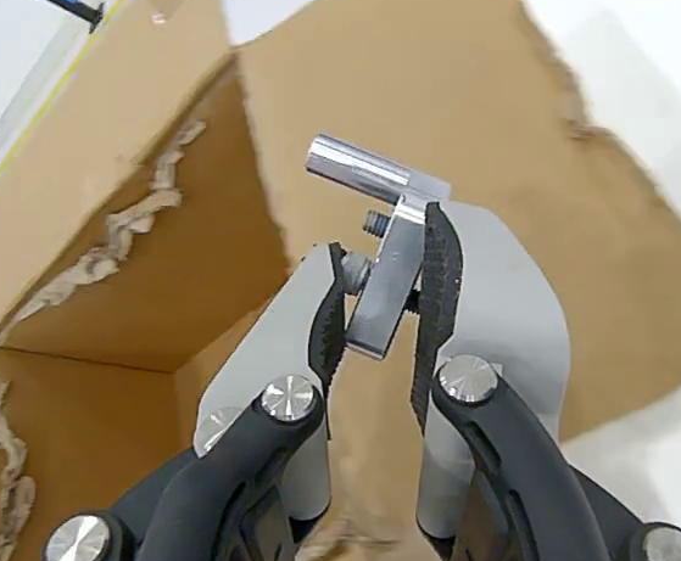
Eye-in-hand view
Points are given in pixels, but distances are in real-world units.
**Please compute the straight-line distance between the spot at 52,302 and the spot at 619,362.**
366 mm

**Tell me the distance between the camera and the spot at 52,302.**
406 mm

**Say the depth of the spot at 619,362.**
158 mm

